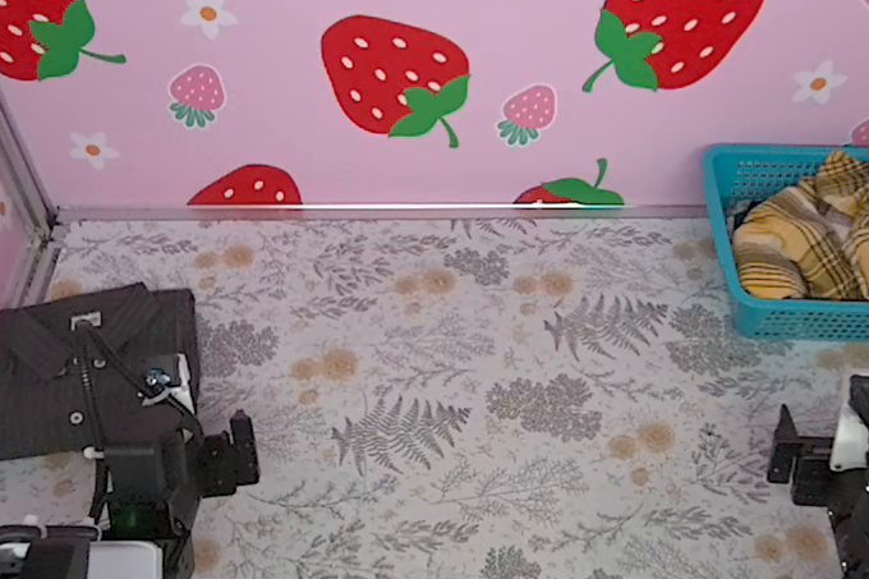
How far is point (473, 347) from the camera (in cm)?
109.9
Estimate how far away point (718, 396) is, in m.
1.056
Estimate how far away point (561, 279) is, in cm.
116.5
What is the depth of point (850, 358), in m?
1.090
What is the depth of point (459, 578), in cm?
91.8
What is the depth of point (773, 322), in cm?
105.7
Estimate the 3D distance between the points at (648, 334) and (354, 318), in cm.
35.4
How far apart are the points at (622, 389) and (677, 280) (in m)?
0.185
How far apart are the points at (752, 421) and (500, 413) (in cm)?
28.0
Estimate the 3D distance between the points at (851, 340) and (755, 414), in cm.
16.1
